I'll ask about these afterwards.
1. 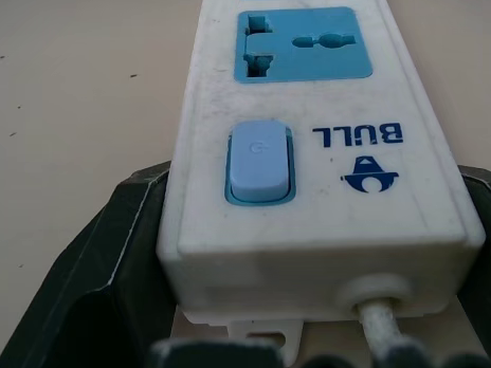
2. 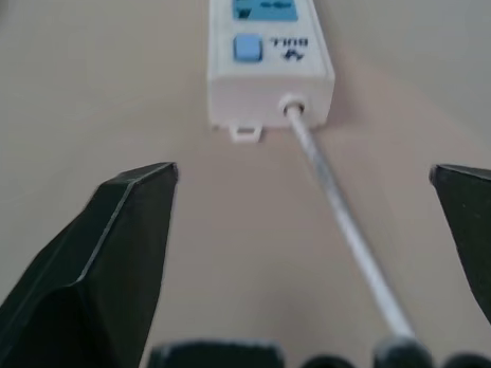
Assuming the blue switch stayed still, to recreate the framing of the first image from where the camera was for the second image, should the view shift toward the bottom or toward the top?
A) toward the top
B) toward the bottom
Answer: A
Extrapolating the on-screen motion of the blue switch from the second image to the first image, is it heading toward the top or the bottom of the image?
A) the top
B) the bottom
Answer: B
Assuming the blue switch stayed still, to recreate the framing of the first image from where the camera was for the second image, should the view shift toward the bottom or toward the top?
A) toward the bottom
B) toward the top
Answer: B
